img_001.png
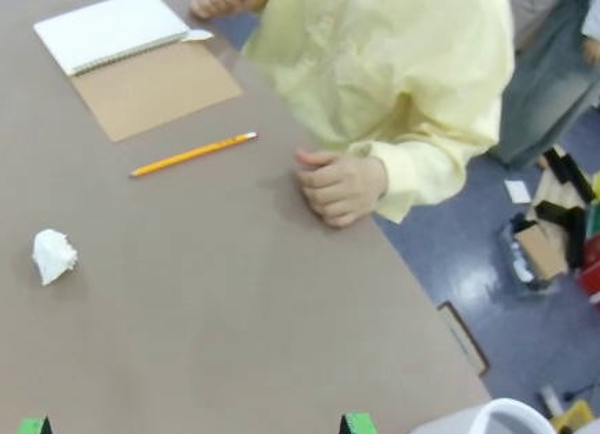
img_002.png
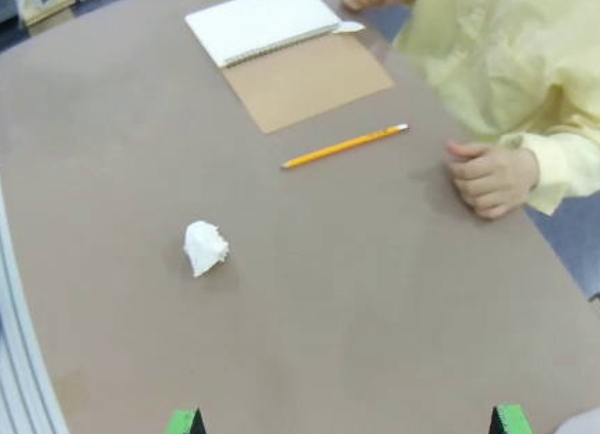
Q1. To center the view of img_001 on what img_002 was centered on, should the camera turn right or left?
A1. Left

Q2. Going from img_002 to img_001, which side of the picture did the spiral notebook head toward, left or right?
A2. Left

